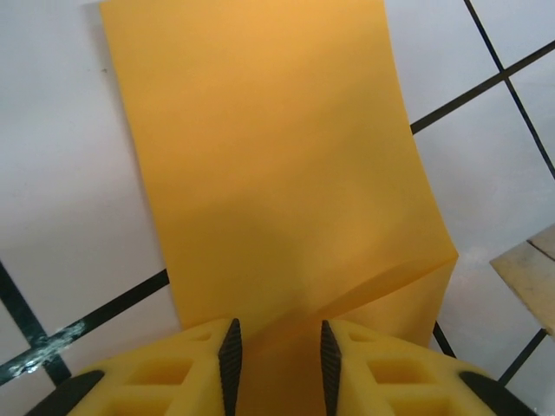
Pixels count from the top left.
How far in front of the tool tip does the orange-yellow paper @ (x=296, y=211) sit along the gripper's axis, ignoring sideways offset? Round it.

0.03 meters

